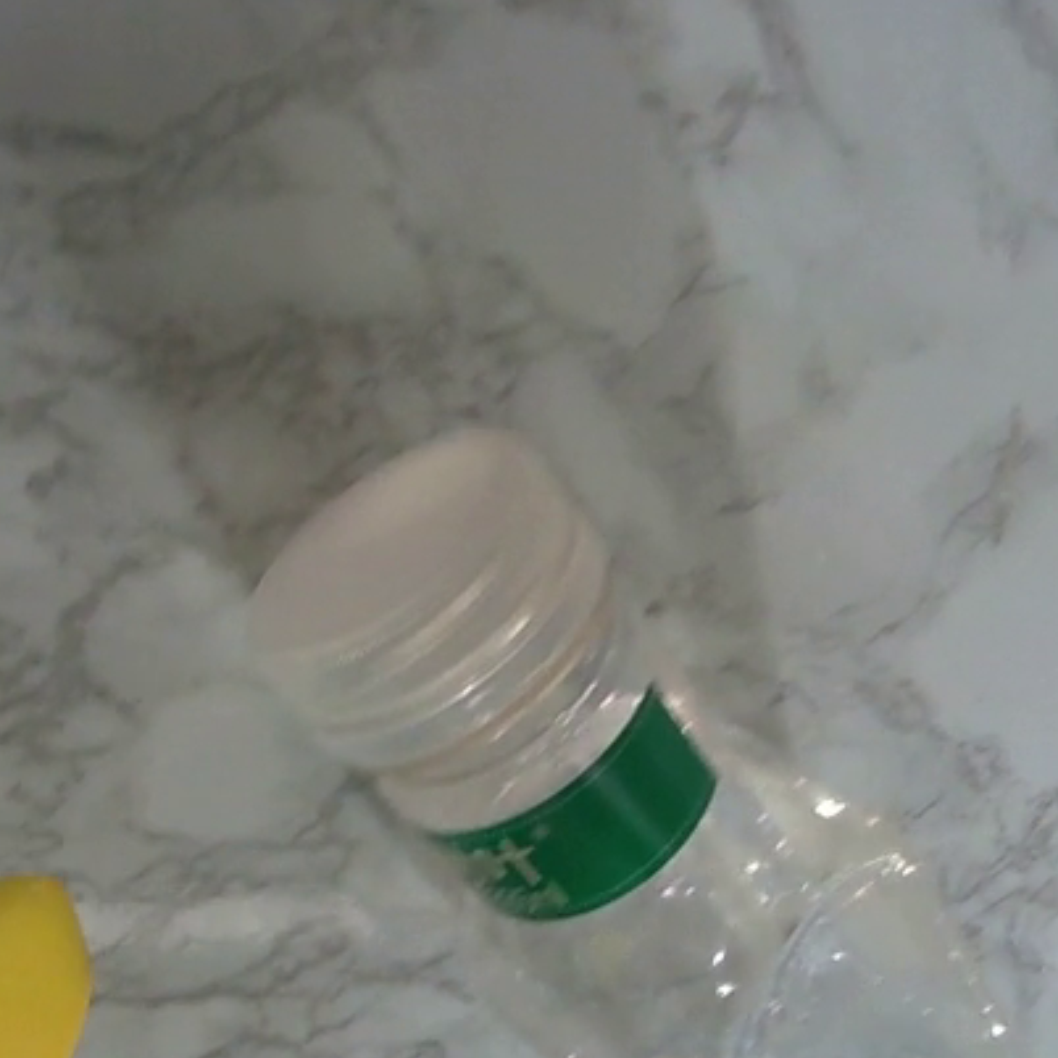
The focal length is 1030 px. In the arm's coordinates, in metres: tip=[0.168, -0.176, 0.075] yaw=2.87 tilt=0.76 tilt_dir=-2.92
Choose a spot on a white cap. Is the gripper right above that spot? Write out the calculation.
White cap: at (422, 604)
Spot straight below the gripper: (403, 818)
Error right in the image ~ 0.002 m
Error up in the image ~ 0.026 m
Image right, in the arm's axes = (cos(yaw), sin(yaw)) = (cos(2.87), sin(2.87)) = (-0.963, 0.268)
Image up, in the arm's axes = (-sin(yaw), cos(yaw)) = (-0.268, -0.963)
Move = error right * image right + error up * image up = 0.002 * (-0.963, 0.268) + 0.026 * (-0.268, -0.963) = (-0.009, -0.025) m
Target = tip + move = (0.168, -0.176) + (-0.009, -0.025) = (0.159, -0.201) m
Length of the move = sqrt((-0.009)**2 + (-0.025)**2) = 0.027 m
Lined up (within 0.02 m)? 0.027 >= 0.02, so no
